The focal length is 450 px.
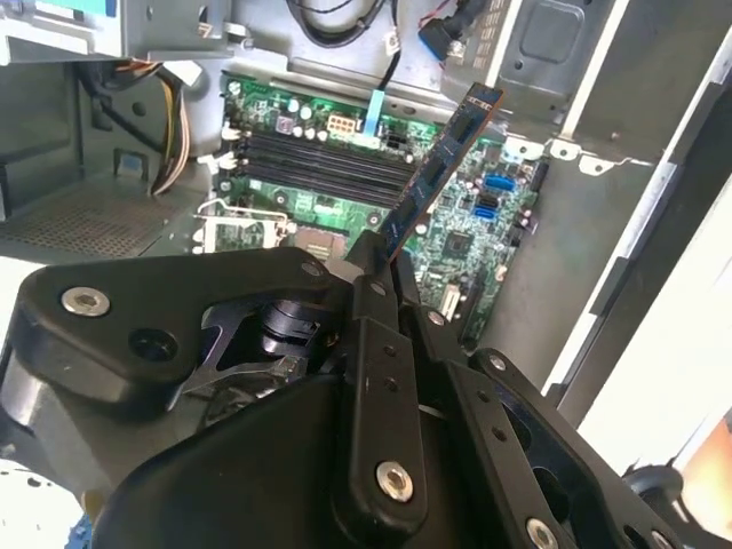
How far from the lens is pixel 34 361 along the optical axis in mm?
64

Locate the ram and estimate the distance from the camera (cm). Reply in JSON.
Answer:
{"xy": [442, 167], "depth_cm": 14.3}

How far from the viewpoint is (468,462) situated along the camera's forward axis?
7.7 cm

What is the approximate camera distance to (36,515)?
55.4 cm

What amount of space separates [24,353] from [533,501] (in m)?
0.079

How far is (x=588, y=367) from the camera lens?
233mm

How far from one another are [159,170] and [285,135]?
0.325ft

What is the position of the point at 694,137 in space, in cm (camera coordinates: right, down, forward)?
(13.7, -5.7, 18.6)

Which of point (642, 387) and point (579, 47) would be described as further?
point (642, 387)

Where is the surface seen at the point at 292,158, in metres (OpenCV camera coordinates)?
(-0.054, -0.085, 0.334)

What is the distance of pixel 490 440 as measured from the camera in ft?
0.256

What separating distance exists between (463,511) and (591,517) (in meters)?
0.028

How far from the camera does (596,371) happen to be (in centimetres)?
23.3

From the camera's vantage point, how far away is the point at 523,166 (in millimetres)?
340

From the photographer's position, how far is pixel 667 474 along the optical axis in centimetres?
51.3

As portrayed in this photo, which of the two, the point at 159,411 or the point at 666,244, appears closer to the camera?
the point at 159,411

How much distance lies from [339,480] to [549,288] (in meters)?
0.282

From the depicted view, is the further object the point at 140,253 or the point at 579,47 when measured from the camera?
the point at 579,47
